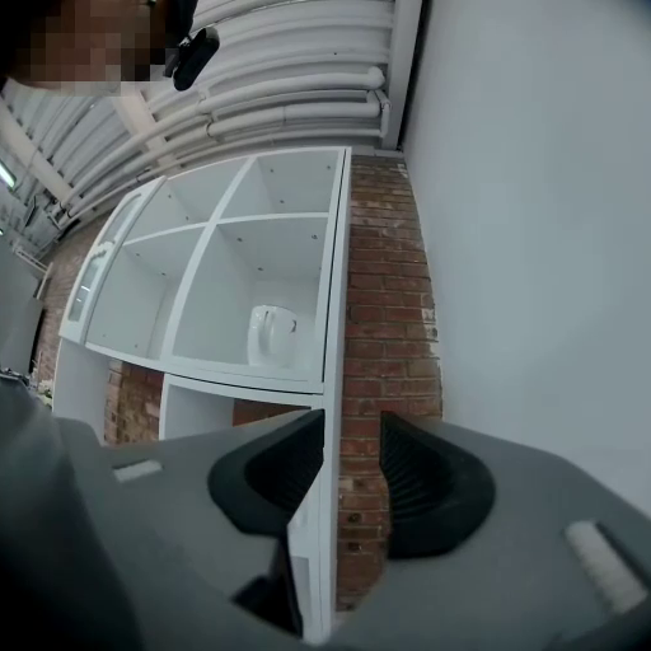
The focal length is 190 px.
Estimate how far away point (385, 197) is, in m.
0.853
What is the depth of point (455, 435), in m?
0.071
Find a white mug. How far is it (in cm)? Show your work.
Location: (271, 335)
Edge pixels: (248, 335), (295, 338)
Size in the image = √((295 - 248)² + (338 - 335)²) = 47 px
Actual size ≈ 7.2 cm
Distance from the camera = focal length · actual size / size in the image = 190 · 7.2 / 47 = 29.1 cm
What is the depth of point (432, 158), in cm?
60.1
